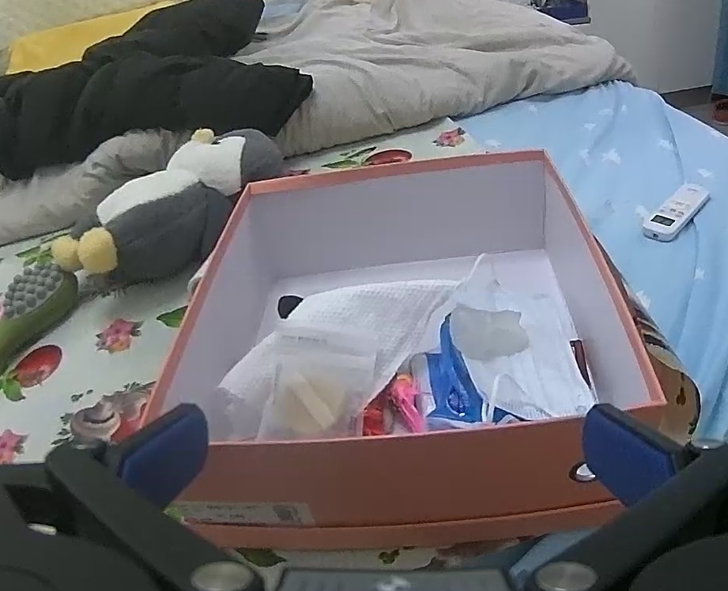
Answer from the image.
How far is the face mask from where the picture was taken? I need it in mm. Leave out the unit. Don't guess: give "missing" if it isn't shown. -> 432
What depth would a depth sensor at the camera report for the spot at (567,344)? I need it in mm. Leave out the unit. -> 453
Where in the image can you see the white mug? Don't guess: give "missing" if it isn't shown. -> missing
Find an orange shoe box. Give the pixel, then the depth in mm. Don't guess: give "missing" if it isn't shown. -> (387,484), 328 mm
